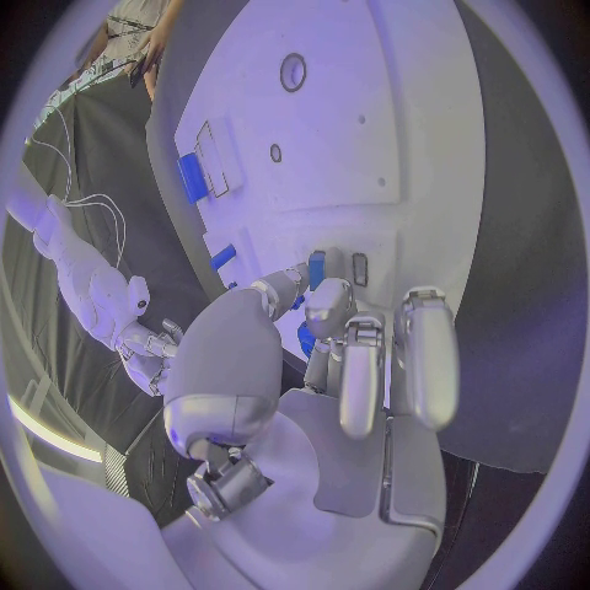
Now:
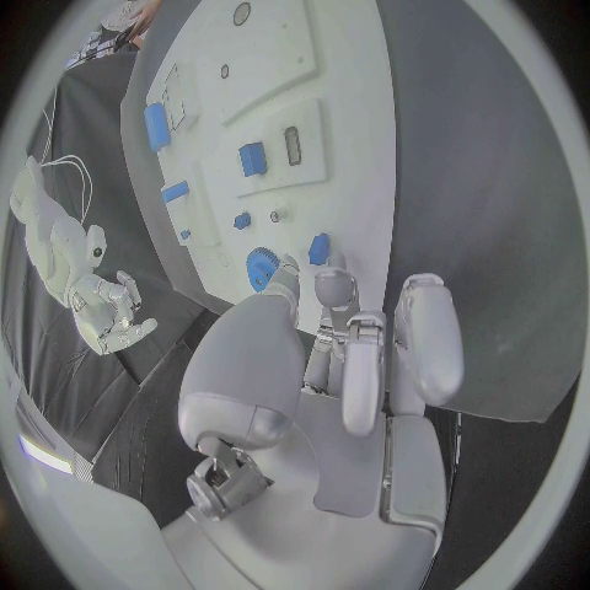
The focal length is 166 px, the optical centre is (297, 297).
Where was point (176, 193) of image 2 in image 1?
[224, 258]
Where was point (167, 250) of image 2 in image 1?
[208, 277]
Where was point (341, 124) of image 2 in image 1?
[412, 263]
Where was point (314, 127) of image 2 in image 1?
[385, 262]
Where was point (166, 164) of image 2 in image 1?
[206, 212]
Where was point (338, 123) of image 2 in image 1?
[410, 261]
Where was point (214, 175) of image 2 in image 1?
[265, 249]
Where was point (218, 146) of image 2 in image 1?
[270, 227]
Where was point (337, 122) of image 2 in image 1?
[409, 259]
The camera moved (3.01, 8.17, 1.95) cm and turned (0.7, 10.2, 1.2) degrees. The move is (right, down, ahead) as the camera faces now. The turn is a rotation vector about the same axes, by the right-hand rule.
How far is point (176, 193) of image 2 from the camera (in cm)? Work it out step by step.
Match in image 1: (224, 258)
Lens distortion: too large to triangulate
Depth by eye ≈ 18.1 cm
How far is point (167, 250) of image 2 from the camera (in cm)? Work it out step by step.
Match in image 1: (208, 277)
Lens distortion: too large to triangulate
Depth by eye ≈ 42.7 cm
